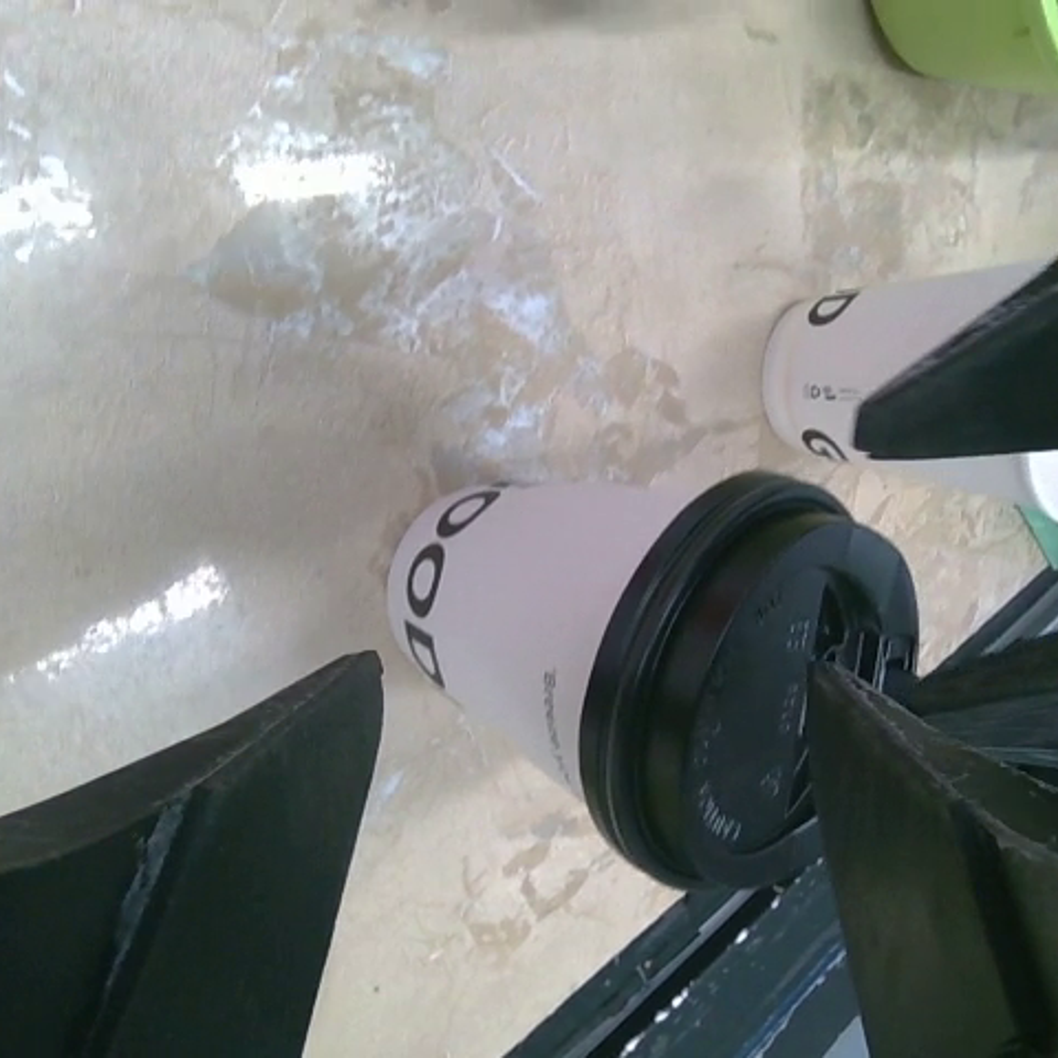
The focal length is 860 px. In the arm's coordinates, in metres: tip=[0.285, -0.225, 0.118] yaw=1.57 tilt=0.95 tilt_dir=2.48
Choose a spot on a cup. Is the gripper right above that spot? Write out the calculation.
Cup: pixel (547, 640)
Going straight down, the gripper lands at: (590, 677)
Gap right in the picture ≈ 0.007 m, ignoring height (the point only appears left of the landing spot because of the viewpoint)
Gap up in the picture ≈ 0.000 m
Picture right, in the arm's axes = (cos(yaw), sin(yaw)) = (cos(1.57), sin(1.57)) = (0.001, 1.000)
Picture up, in the arm's axes = (-sin(yaw), cos(yaw)) = (-1.000, 0.001)
Move = gap right · picture right + gap up · picture up = 0.007 · (0.001, 1.000) + 0.000 · (-1.000, 0.001) = (0.000, 0.007) m
New position = tip + move = (0.285, -0.225) + (0.000, 0.007) = (0.285, -0.218) m
Distance to move = √(0.000² + 0.007²) = 0.007 m
Lined up (within 0.02 m)? 0.007 < 0.02, so yes
